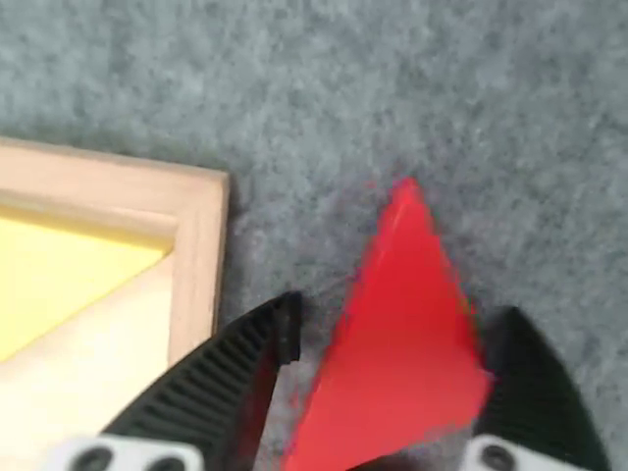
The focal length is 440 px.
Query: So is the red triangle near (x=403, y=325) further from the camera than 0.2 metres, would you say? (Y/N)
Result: N.
